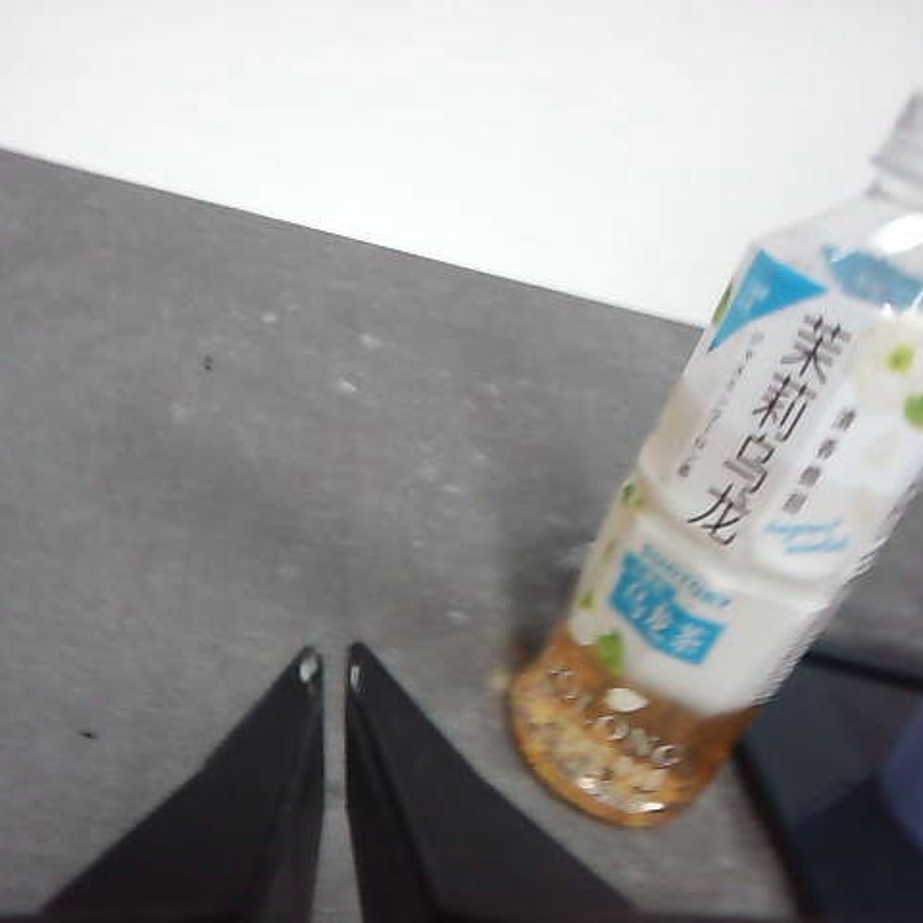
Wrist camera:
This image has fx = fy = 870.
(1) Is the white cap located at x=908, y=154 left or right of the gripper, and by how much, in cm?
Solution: right 12.9 cm
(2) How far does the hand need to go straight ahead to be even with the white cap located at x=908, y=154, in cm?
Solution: 10.5 cm
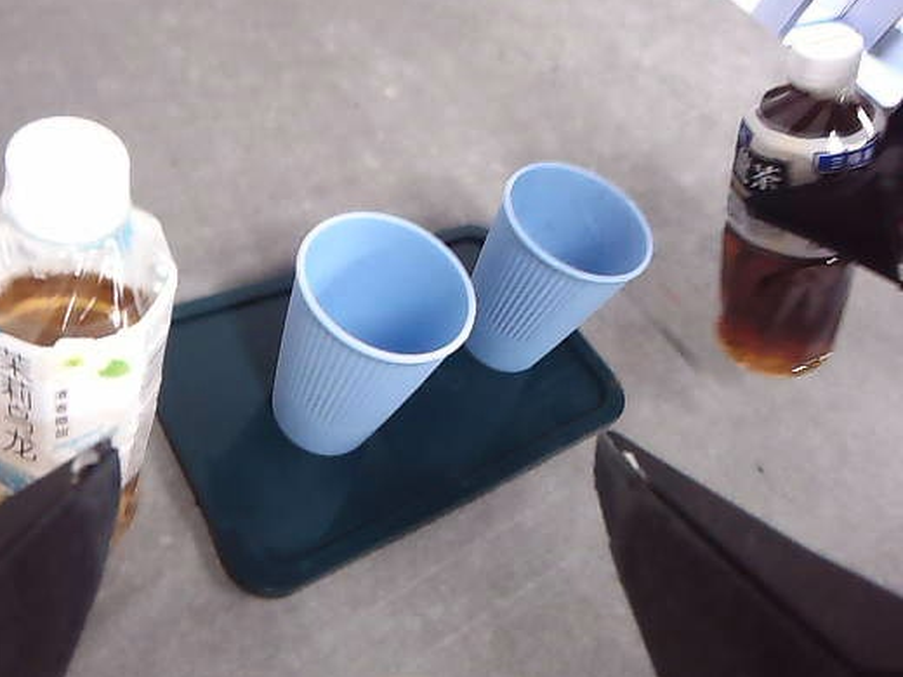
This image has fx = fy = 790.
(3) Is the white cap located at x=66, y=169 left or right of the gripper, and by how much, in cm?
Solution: left 7.9 cm
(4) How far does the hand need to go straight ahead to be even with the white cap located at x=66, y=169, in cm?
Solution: 10.2 cm
